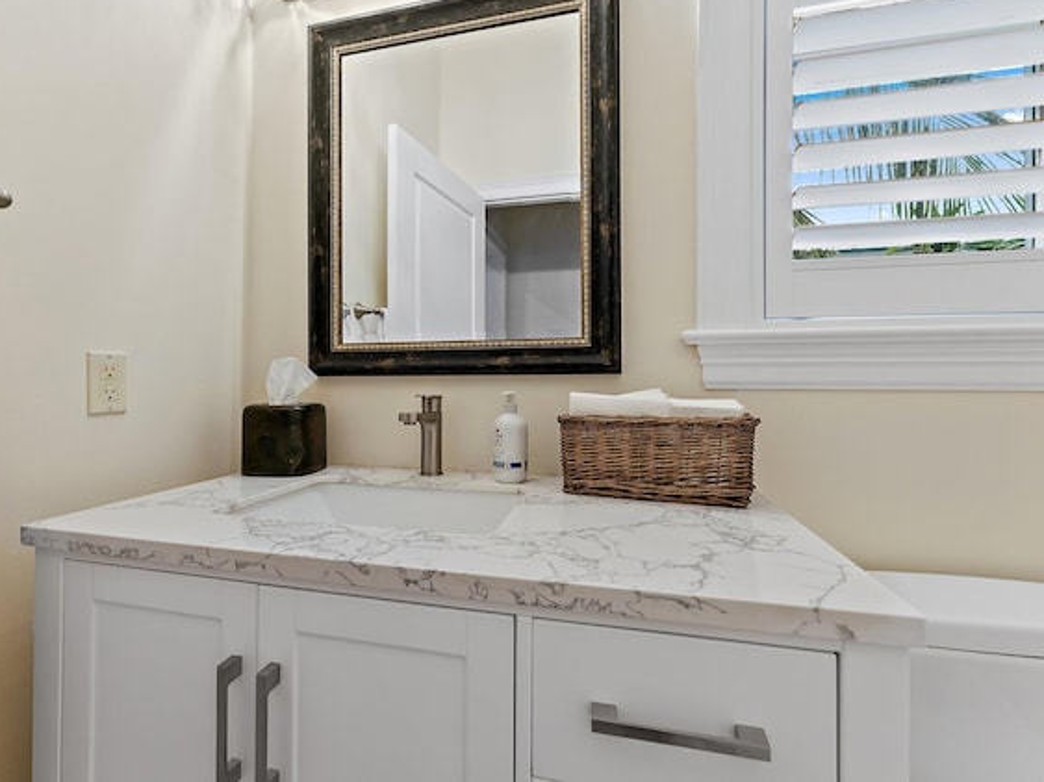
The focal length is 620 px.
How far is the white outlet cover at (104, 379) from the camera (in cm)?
108.4
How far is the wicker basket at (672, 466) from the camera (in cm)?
99.2
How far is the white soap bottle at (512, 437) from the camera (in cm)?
116.3
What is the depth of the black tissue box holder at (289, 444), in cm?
122.5
